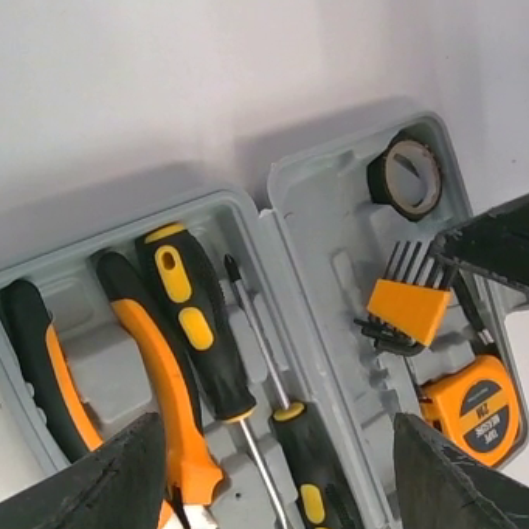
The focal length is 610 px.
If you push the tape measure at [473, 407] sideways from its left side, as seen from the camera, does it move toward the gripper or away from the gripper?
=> away from the gripper
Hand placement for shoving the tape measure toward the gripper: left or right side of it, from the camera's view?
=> right
